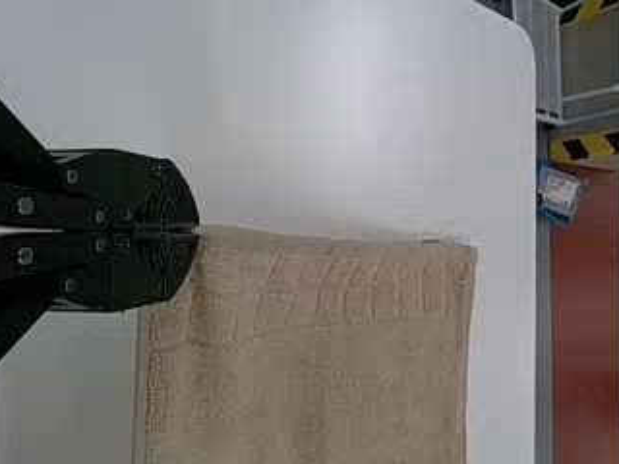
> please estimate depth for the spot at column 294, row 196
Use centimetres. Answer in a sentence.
The camera is 32.6 centimeters from the spot at column 294, row 196.
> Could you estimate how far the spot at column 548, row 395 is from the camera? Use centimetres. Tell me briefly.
195.1 centimeters or so.
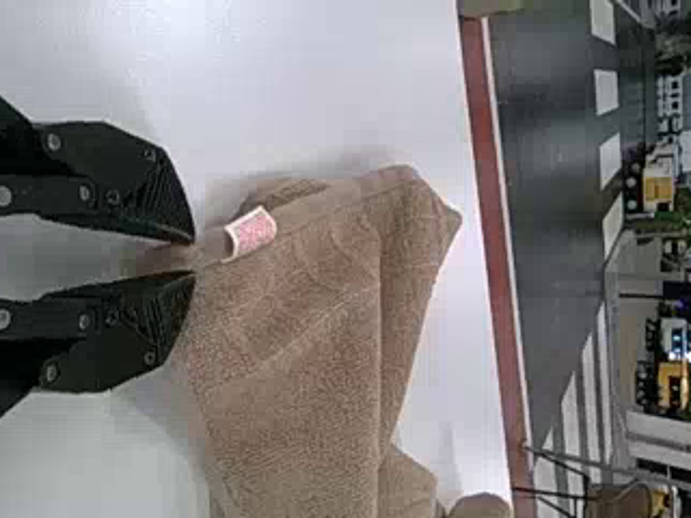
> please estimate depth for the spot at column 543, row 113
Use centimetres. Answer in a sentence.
The camera is 376.3 centimeters from the spot at column 543, row 113.
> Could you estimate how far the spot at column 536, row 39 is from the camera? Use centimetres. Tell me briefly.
361.5 centimeters or so.
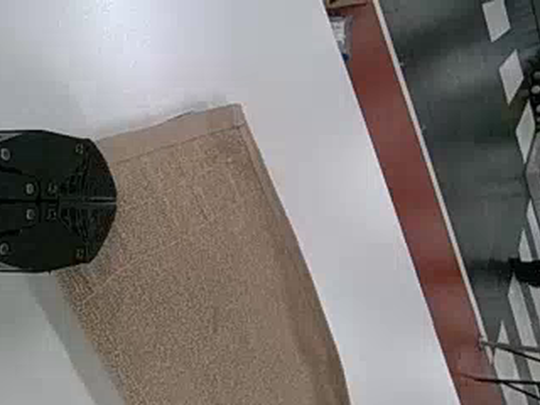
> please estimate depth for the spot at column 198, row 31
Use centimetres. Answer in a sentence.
The camera is 28.1 centimeters from the spot at column 198, row 31.
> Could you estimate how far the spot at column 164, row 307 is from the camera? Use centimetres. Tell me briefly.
21.7 centimeters or so.
